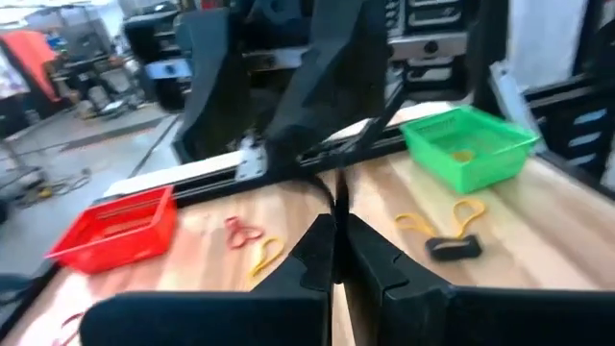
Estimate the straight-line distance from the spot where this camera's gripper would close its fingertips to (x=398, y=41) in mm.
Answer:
95

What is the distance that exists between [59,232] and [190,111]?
9.985 ft

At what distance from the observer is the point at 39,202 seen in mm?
2990

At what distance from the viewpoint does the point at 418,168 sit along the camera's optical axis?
48.4cm

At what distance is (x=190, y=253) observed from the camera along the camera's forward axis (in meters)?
0.437

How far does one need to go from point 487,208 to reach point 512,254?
0.246ft

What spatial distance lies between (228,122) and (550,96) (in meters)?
0.622

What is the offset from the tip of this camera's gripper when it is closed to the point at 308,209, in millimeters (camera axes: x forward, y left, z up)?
(353, 11, -30)

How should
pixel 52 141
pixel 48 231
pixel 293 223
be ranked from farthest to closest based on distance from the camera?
pixel 52 141
pixel 48 231
pixel 293 223

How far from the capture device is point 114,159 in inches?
140.46

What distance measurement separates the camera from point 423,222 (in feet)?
1.257

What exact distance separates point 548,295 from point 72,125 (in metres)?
6.582

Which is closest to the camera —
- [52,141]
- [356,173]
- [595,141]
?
[356,173]

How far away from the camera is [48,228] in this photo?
2510mm

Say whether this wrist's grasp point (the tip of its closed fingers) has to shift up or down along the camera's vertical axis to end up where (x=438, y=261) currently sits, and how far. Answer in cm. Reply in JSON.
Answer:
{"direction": "down", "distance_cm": 7.2}

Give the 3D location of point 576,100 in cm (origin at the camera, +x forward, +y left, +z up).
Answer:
(52.0, -45.0, 12.7)

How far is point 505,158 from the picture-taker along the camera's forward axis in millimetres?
385

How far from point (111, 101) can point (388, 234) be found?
6267 millimetres

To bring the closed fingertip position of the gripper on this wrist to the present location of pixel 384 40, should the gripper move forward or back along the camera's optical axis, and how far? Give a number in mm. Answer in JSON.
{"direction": "forward", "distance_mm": 22}

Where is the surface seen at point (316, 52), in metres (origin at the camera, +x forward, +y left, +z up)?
(0.118, -0.003, 0.047)

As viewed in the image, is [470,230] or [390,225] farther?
[390,225]

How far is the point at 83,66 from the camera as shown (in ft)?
16.352

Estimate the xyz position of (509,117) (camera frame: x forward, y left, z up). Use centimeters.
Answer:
(47.5, -30.8, 8.9)

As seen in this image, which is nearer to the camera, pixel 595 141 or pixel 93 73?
pixel 595 141

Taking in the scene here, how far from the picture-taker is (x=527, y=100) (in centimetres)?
54.5

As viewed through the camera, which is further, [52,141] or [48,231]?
[52,141]

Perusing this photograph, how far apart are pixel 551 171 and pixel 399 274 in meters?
0.455
